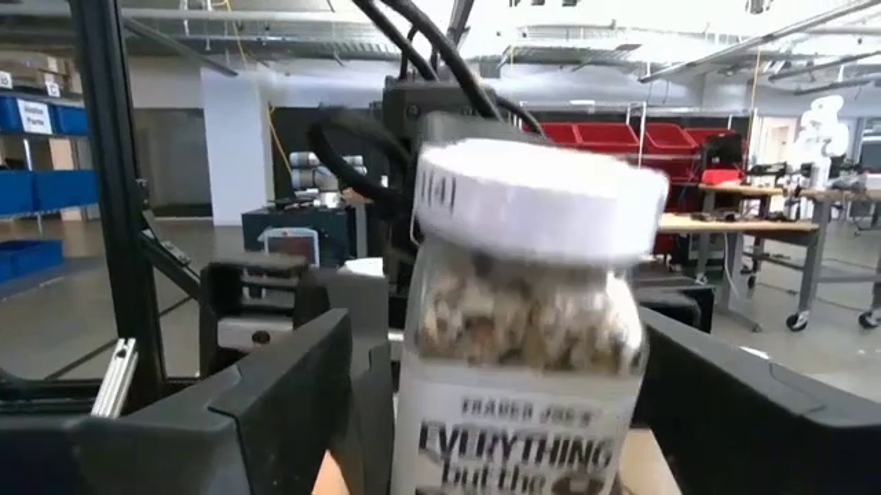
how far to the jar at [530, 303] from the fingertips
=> 40 mm
